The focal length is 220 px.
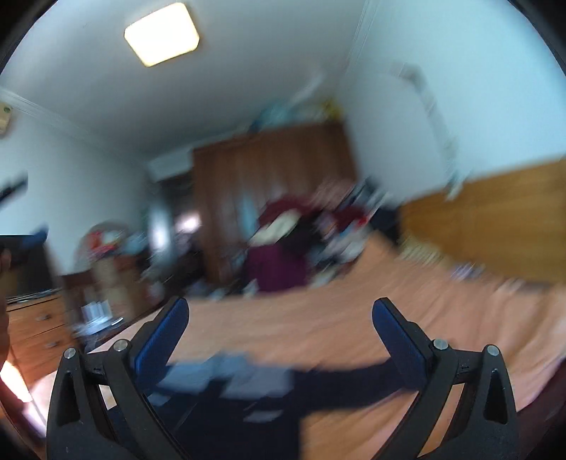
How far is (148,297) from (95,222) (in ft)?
3.25

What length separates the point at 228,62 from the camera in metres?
1.42

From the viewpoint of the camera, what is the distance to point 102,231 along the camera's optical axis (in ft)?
5.39

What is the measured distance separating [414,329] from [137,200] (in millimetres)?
3175

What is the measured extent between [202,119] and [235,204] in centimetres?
116.3

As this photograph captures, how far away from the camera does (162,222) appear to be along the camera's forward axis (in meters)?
2.69

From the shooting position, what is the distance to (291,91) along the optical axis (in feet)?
6.81

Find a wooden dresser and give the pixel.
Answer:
[34,328]

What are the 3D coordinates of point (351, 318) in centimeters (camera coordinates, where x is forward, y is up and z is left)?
(82.8, -34.1, -29.1)

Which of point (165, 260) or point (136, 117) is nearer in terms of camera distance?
point (136, 117)

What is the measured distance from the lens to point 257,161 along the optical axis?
2.35 m

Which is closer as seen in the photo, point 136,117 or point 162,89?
point 162,89

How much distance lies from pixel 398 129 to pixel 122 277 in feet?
8.54

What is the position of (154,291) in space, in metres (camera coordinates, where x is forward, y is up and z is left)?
(1.960, -0.573, 1.344)

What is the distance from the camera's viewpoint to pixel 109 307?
1.42 meters

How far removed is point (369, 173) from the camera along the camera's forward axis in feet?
6.61

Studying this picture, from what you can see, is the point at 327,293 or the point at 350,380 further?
the point at 327,293

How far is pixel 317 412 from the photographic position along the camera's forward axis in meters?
0.37
